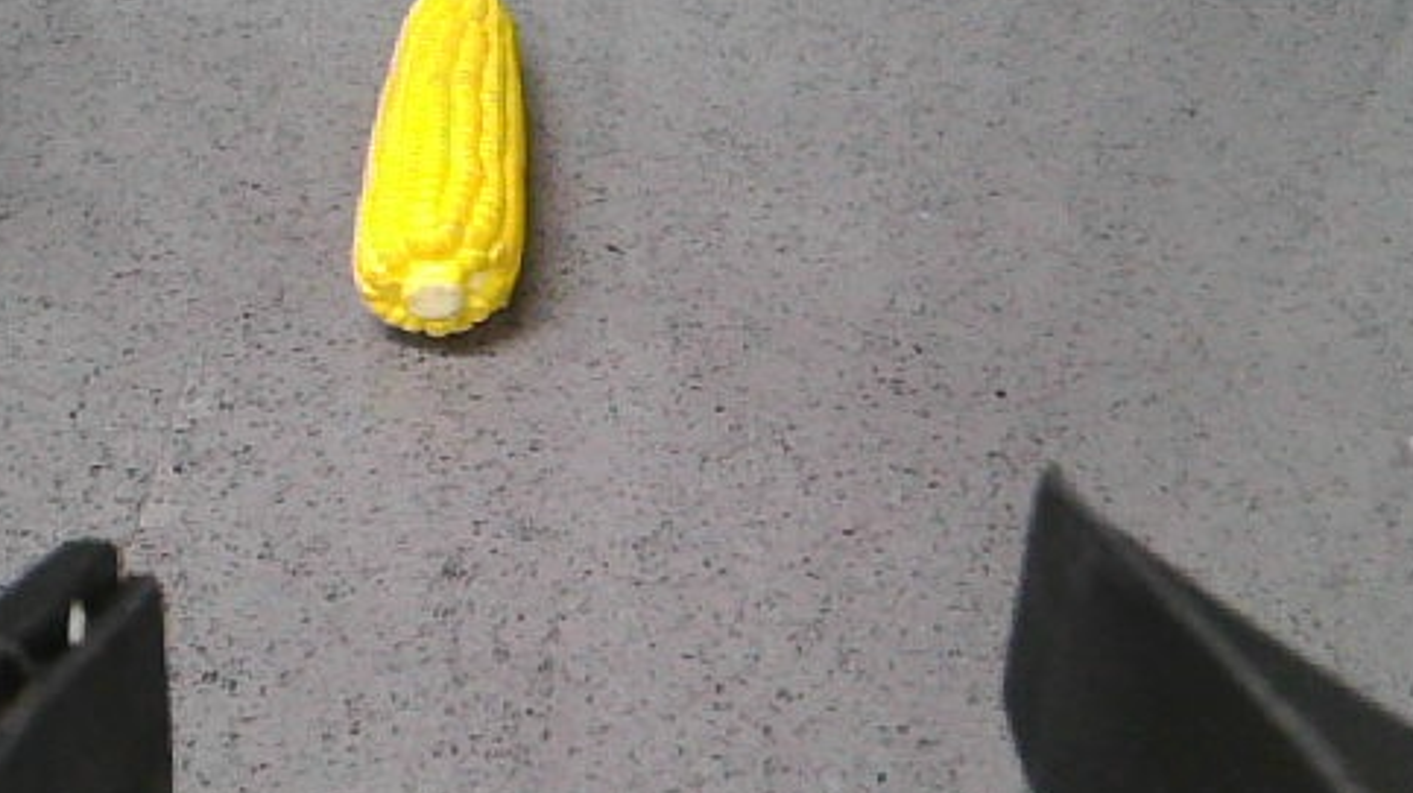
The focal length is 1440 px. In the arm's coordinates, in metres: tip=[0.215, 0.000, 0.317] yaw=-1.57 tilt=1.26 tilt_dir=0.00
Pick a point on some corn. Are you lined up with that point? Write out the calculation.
Corn: pixel (440, 197)
Spot straight below the gripper: below the image
Offset right in the image: about -0.040 m
Offset up in the image: about 0.260 m
Image right, in the arm's axes = (cos(yaw), sin(yaw)) = (cos(-1.57), sin(-1.57)) = (0.001, -1.000)
Image up, in the arm's axes = (-sin(yaw), cos(yaw)) = (1.000, 0.001)
Move = offset right * image right + offset up * image up = -0.040 * (0.001, -1.000) + 0.260 * (1.000, 0.001) = (0.260, 0.040) m
New position = tip + move = (0.215, 0.000) + (0.260, 0.040) = (0.475, 0.040) m
Distance to move = sqrt(0.260^2 + 0.040^2) = 0.263 m
Lined up (within 0.02 m)? 0.263 >= 0.02, so no
